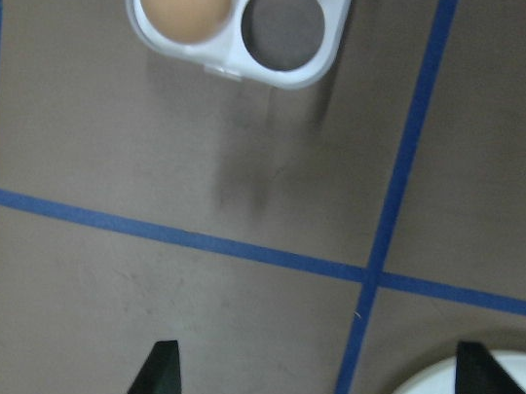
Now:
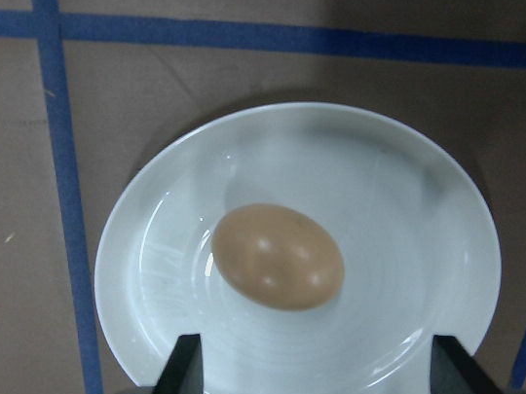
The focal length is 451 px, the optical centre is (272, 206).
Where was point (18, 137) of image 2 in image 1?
[325, 337]
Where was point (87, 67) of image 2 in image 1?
[387, 303]
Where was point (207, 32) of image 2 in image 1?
[469, 295]
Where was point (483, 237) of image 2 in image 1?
out of view
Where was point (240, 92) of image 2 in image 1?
[478, 331]
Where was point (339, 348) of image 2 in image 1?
out of view
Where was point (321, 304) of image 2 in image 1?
out of view
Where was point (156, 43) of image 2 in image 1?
[435, 296]
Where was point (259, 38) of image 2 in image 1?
[500, 302]
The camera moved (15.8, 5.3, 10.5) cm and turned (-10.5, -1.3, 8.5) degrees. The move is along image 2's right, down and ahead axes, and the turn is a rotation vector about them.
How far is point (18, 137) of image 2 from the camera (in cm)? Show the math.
Match in image 1: (325, 337)
Lens distortion: small
Without the rotation = (325, 337) rotated by (10.5, 1.3, -8.5) degrees = (346, 242)
Disparity in x = 346 - 18 = 328 px
Pixels from centre = 346 - 272 = 74 px
Depth = (focal length * move right - pixels from centre * move ahead) / disparity = (451 * 15.8 - 74 * 10.5) / 328 = (7125.8 - 777) / 328 = 6348.8 / 328 = 19.4 cm
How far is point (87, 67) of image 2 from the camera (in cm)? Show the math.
Match in image 1: (387, 303)
Lens distortion: small
Without the rotation = (387, 303) rotated by (10.5, 1.3, -8.5) degrees = (403, 201)
Disparity in x = 403 - 87 = 316 px
Pixels from centre = 403 - 272 = 131 px
Depth = (focal length * move right - pixels from centre * move ahead) / disparity = (451 * 15.8 - 131 * 10.5) / 316 = (7125.8 - 1375.5) / 316 = 5750.3 / 316 = 18.2 cm
